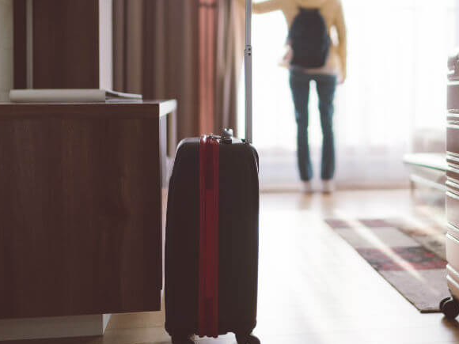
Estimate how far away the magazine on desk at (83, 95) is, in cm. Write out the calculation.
Edges: (8, 95), (141, 96)
Physical size ≈ 34.4 cm
Apparent size = √((141 - 8)² + (96 - 95)²) = 133 px
Focal length ≈ 650 px
Distance = focal length × physical size / apparent size = 650 × 34.4 / 133 = 168.1 cm
